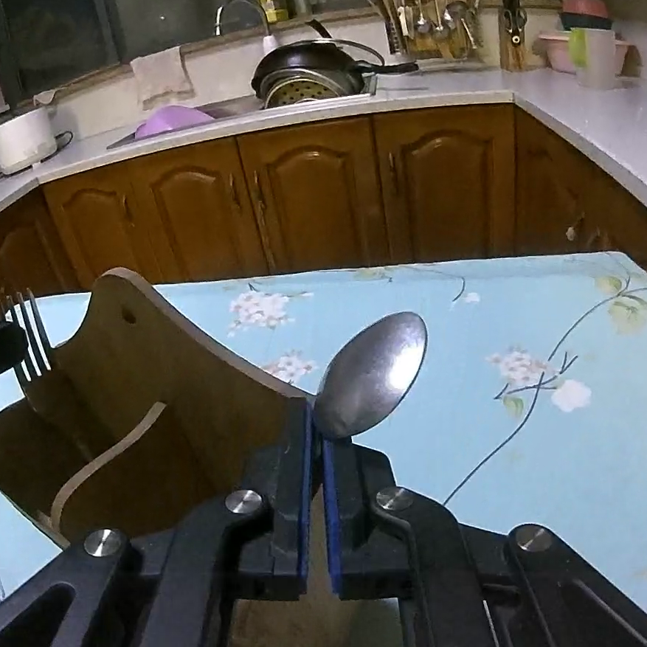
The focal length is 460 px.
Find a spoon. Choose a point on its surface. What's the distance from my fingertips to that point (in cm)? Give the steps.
Where the fingertips would meet: pixel (313, 418), depth ≈ 12.9 cm
Spoon: pixel (372, 371), depth ≈ 10.8 cm
Ahead = object depth - fingertip depth = 10.8 - 12.9 = -2.1 cm
Right of the fingertips ≈ 1.4 cm
Down from the fingertips ≈ -1.8 cm
Straight-line distance = √(ahead² + right² + down²) = √((-2.1)² + 1.4² + (-1.8)²) = 3.1 cm
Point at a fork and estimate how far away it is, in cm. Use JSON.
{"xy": [48, 387], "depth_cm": 17.6}
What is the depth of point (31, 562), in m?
0.23
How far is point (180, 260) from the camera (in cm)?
135.5
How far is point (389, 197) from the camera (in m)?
1.15
